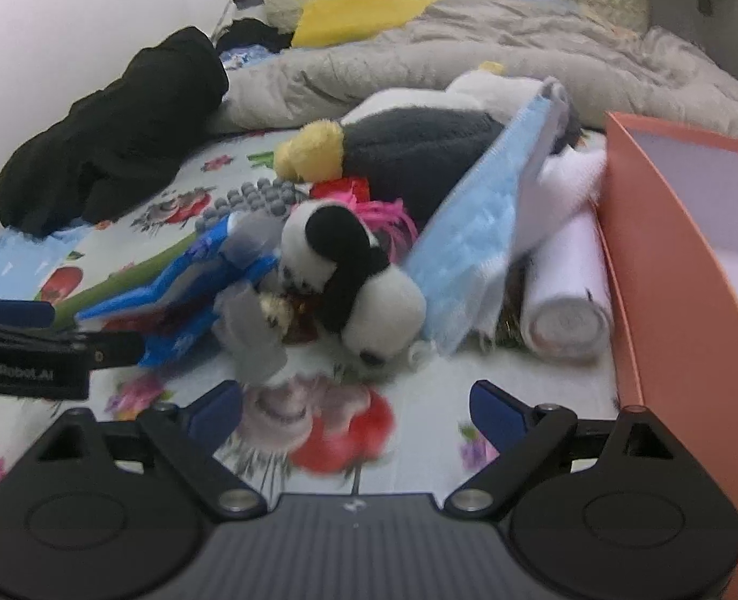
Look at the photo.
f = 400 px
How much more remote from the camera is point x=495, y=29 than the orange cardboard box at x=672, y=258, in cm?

56.3cm.

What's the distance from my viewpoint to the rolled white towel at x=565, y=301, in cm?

20.9cm.

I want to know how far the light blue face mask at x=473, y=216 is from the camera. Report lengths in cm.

26.5cm.

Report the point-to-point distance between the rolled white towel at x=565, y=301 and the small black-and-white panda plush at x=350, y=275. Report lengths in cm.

12.4cm.

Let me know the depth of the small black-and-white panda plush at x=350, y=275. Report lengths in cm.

22.3cm.

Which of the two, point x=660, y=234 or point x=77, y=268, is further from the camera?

Point x=77, y=268.

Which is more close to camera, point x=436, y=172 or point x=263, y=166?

Point x=436, y=172.

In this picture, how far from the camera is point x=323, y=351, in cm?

26.9cm.

